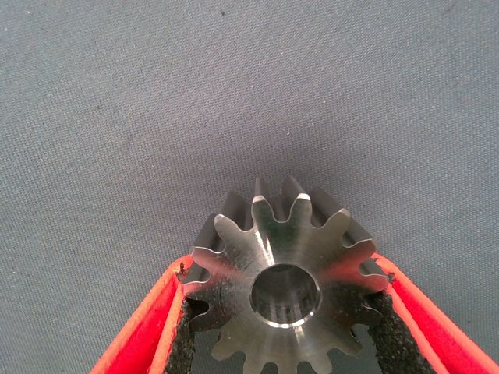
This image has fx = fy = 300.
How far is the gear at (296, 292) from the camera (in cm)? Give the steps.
Real size ≈ 4.4 cm
Edges: (202, 230), (350, 328)
Size in pixels = sqrt((350 - 202)^2 + (328 - 230)^2) = 178 px
Depth = focal length * real size / size in pixels = 300 * 4.4 / 178 = 7.4 cm
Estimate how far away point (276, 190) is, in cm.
11.3
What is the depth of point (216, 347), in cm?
7.4
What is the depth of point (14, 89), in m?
0.10
